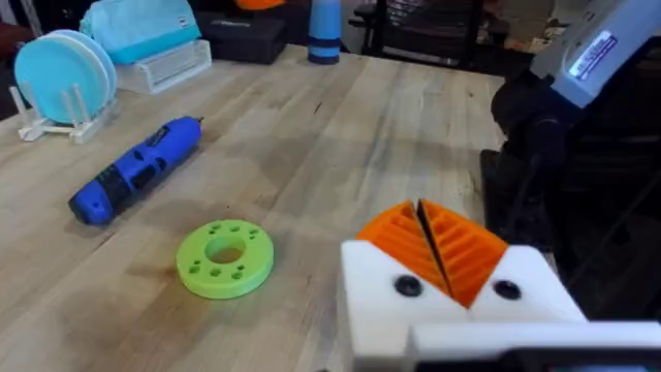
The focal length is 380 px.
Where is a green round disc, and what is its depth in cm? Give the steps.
Position in the image: (225, 249)
Edge pixels: (176, 259), (273, 259)
Size in the image = 273 - 176 = 97 px
True size ~ 8.8 cm
Distance = focal length * true size / size in the image = 380 * 8.8 / 97 = 34.5 cm
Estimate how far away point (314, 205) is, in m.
0.449
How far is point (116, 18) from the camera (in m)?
0.611
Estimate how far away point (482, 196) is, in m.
0.488
